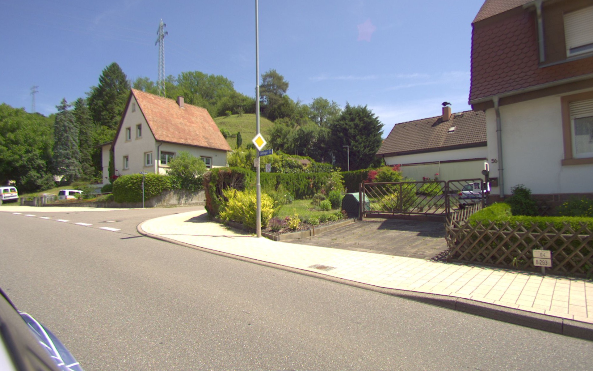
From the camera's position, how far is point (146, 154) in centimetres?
2914

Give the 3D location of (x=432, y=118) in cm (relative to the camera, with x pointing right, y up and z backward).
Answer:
(1419, 648, -3112)

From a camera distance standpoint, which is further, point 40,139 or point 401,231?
point 40,139

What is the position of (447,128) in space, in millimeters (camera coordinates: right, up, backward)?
(14155, 4954, -28036)

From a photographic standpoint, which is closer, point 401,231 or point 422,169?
point 401,231

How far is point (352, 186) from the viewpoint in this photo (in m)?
27.2

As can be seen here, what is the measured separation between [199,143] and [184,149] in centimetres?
180

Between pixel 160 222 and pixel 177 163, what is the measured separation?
559 inches

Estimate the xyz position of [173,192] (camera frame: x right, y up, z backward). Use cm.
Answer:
(-1031, -70, -2681)

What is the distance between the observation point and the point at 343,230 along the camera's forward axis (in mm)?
10596

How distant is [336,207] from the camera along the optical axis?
14.8 meters

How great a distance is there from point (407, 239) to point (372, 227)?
8.08 feet

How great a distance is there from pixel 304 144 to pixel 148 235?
121 feet

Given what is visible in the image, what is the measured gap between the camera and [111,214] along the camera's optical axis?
2106 cm

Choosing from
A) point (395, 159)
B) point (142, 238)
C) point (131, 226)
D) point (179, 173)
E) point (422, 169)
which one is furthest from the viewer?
point (395, 159)

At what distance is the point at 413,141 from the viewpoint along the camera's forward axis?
28803 mm

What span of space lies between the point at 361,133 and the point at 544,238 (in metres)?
37.8

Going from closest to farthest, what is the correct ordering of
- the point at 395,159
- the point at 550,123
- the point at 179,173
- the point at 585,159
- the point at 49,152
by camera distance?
the point at 585,159 < the point at 550,123 < the point at 179,173 < the point at 395,159 < the point at 49,152

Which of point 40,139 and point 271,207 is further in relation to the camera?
point 40,139

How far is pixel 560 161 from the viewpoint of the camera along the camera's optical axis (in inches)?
322

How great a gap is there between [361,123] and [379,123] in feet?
11.6

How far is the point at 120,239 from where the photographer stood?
9.62m

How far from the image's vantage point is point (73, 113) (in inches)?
1841
